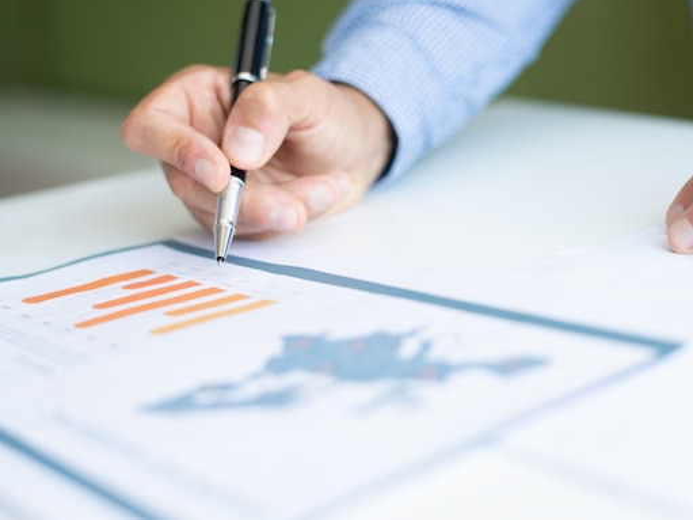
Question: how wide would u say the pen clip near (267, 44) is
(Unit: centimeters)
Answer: 0.3 centimeters

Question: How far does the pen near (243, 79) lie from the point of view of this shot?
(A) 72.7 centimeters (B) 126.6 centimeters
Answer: A

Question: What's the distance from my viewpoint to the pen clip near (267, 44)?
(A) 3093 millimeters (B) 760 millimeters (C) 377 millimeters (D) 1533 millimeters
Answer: B

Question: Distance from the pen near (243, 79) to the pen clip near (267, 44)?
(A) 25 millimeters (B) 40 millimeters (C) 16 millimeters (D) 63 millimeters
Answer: B

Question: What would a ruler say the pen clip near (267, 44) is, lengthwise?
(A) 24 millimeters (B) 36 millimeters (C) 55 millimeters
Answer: B

